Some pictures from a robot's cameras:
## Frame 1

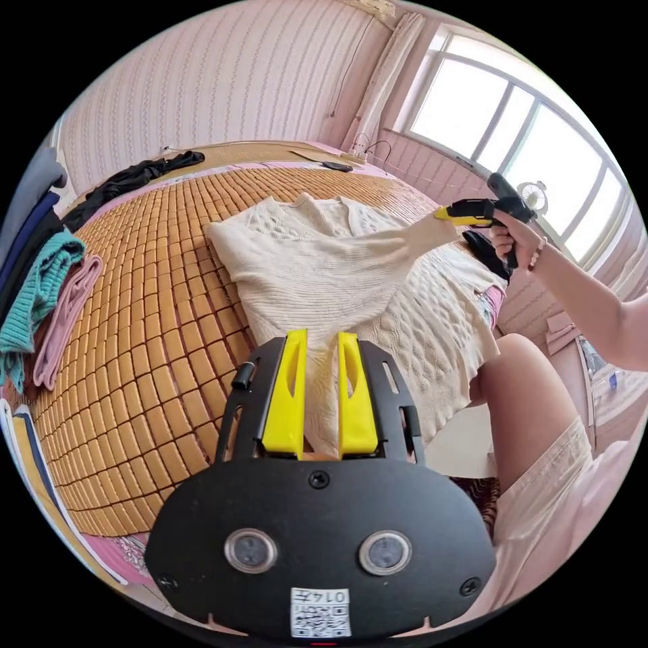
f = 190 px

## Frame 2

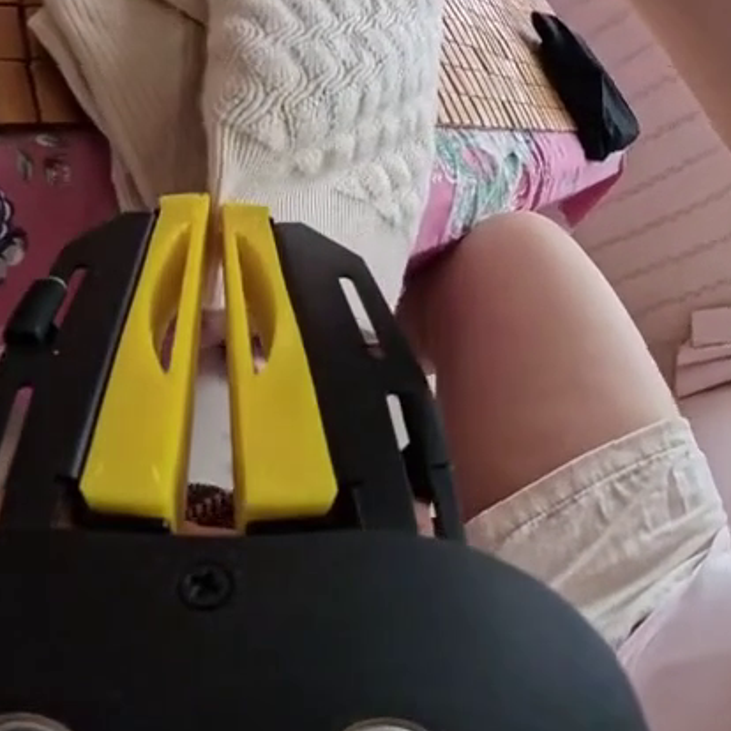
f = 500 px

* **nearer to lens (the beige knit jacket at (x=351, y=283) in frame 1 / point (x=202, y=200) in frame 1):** The beige knit jacket at (x=351, y=283) in frame 1
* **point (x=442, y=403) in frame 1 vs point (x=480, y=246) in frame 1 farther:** Point (x=480, y=246) in frame 1
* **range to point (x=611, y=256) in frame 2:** 2.27m
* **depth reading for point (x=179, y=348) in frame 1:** 0.24m
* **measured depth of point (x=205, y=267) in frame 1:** 0.33m
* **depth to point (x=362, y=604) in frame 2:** 0.06m
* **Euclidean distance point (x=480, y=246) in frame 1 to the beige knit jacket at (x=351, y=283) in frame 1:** 0.92m
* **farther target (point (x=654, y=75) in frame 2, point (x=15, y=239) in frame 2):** Point (x=654, y=75) in frame 2
